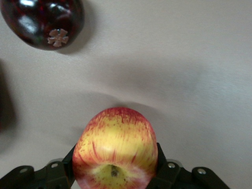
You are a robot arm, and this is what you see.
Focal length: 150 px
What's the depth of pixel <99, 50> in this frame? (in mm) 165
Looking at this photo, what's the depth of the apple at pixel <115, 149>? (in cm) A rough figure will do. 11
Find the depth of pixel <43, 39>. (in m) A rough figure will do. 0.12
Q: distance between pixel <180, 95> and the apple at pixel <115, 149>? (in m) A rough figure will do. 0.11
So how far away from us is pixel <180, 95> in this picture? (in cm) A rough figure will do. 18
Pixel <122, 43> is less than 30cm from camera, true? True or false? True.
